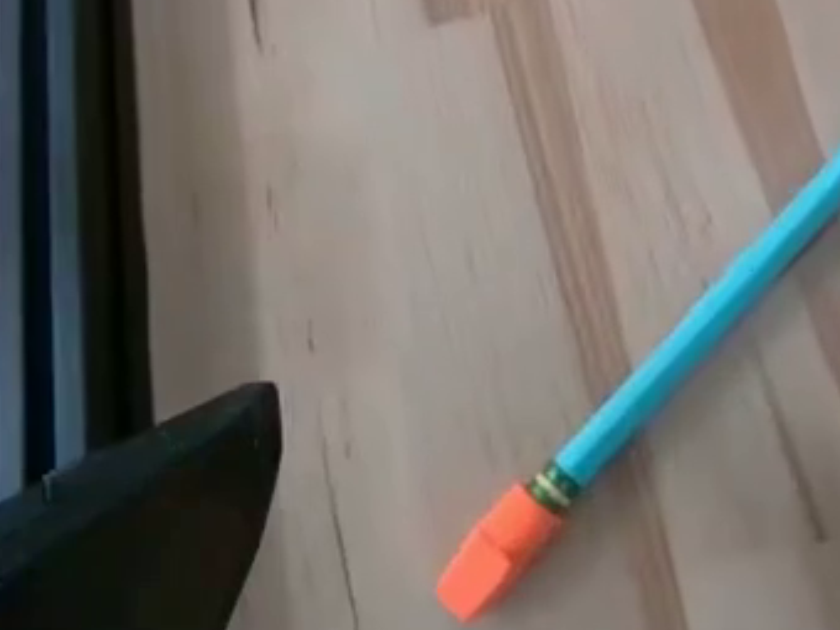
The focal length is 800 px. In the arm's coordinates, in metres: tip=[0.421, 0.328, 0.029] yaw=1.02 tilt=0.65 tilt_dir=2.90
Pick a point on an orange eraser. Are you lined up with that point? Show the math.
Orange eraser: at (500, 552)
Where the gripper would land, going straight down: (621, 445)
Gap right in the image ≈ -0.022 m
Gap up in the image ≈ -0.018 m
Image right, in the arm's axes = (cos(yaw), sin(yaw)) = (cos(1.02), sin(1.02)) = (0.523, 0.852)
Image up, in the arm's axes = (-sin(yaw), cos(yaw)) = (-0.852, 0.523)
Move = gap right × image right + gap up × image up = -0.022 × (0.523, 0.852) + (-0.018) × (-0.852, 0.523) = (0.004, -0.028) m
Target = tip + move = (0.421, 0.328) + (0.004, -0.028) = (0.425, 0.300) m
Length of the move = √(0.004² + (-0.028)²) = 0.028 m
Lined up (within 0.02 m)? 0.028 ≥ 0.02, so no
